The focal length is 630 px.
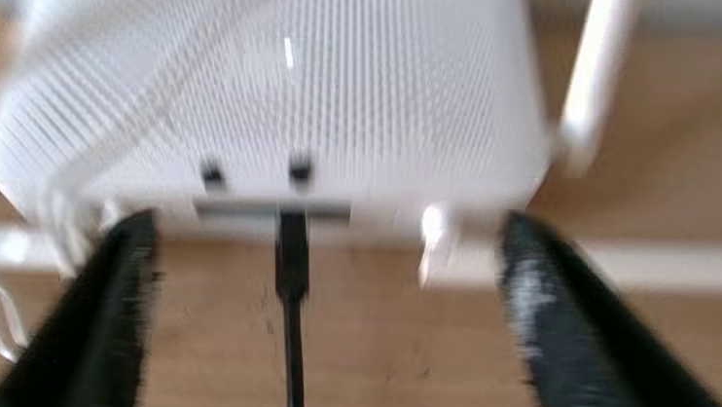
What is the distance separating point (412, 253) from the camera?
236mm

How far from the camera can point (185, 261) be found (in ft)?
0.78

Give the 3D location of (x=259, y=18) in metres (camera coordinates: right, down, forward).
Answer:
(-0.039, -0.070, 0.242)

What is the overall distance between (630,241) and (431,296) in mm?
73

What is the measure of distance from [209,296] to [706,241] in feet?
0.58

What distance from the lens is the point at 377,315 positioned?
0.22 m

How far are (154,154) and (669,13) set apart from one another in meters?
0.23

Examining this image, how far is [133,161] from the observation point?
200 millimetres

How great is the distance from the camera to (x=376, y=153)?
0.21m

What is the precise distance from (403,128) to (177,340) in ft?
0.35

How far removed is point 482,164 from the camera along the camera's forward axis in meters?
0.21

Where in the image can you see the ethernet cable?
(291, 365)

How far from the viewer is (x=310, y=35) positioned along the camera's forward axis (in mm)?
238

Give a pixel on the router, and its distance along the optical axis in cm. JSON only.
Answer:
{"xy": [276, 82], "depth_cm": 22.5}

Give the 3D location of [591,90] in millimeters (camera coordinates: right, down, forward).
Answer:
(73, -36, 219)

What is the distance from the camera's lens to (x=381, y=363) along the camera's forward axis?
0.21 m
